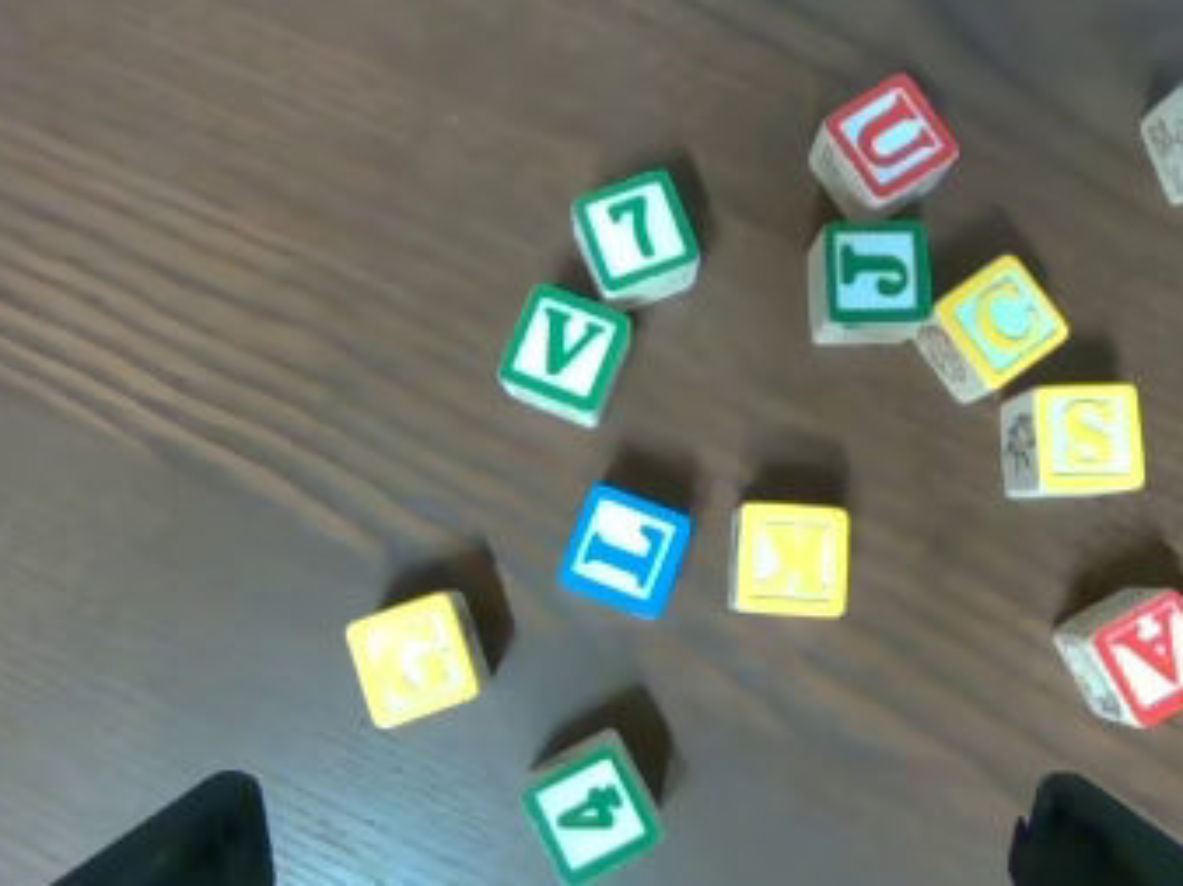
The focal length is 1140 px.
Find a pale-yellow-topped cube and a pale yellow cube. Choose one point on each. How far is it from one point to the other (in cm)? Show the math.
Pale-yellow-topped cube: pixel (421, 663), depth ≈ 31.1 cm
Pale yellow cube: pixel (1072, 453), depth ≈ 32.1 cm
Gap in the image plane ≈ 19.1 cm
Depth gap = 32.1 - 31.1 = 1.0 cm
Total distance = sqrt(gap in the image plane^2 + depth gap^2) = sqrt(19.1^2 + 1.0^2) = 19.1 cm
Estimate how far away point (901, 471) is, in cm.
34.9
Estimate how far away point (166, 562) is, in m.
0.343
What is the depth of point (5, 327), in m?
0.351
